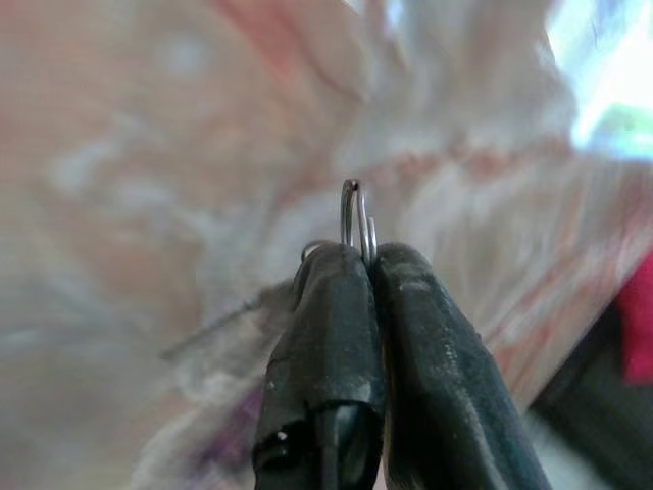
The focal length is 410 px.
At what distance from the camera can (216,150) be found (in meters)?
0.137

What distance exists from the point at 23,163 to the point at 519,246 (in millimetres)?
352

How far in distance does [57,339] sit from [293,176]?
10.1 cm

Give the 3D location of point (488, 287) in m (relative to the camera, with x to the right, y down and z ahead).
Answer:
(0.141, 0.040, 0.360)

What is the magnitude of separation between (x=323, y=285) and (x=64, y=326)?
11.1cm

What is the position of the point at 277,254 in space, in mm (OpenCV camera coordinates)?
(-22, 6, 183)

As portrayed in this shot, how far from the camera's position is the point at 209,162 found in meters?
0.138

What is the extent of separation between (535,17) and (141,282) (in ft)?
0.708

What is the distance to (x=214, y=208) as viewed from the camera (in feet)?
0.489

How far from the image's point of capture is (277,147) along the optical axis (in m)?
0.152

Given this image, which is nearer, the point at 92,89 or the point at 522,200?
the point at 92,89

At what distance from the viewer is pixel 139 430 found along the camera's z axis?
0.613 ft

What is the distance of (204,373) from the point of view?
0.194m

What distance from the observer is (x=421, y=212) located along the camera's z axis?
9.37 inches

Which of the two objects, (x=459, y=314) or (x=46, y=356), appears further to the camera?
(x=46, y=356)

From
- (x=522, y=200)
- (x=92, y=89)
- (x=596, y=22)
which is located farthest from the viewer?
(x=522, y=200)

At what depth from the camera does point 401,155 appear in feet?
0.653
